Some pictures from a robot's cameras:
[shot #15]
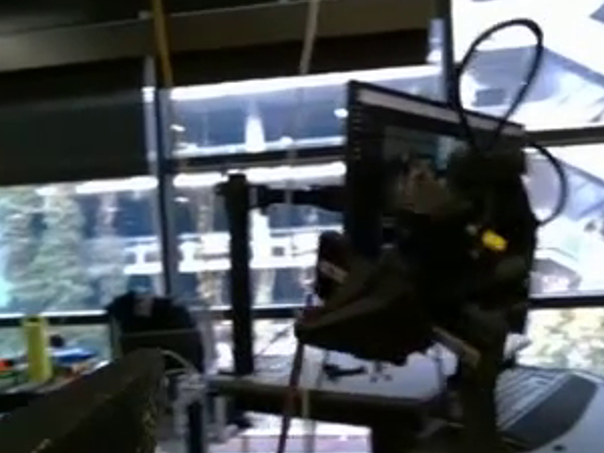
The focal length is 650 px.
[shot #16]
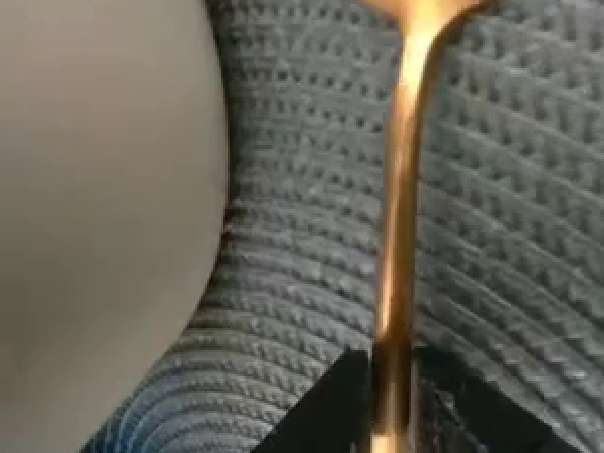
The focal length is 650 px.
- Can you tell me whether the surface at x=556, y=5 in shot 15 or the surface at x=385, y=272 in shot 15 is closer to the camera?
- the surface at x=385, y=272 in shot 15
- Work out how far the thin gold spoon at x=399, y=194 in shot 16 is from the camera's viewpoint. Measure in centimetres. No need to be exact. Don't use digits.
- eleven centimetres
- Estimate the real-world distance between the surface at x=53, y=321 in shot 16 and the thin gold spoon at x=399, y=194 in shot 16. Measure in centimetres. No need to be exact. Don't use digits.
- six centimetres
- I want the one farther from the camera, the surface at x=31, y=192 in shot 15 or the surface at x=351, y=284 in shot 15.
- the surface at x=31, y=192 in shot 15
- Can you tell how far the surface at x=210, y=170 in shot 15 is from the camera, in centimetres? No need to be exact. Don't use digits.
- three hundred sixty-nine centimetres
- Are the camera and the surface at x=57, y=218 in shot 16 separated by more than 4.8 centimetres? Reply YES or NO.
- YES
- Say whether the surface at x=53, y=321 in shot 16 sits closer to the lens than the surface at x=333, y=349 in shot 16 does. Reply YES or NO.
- YES
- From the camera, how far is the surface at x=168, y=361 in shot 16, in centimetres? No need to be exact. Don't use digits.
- seventeen centimetres
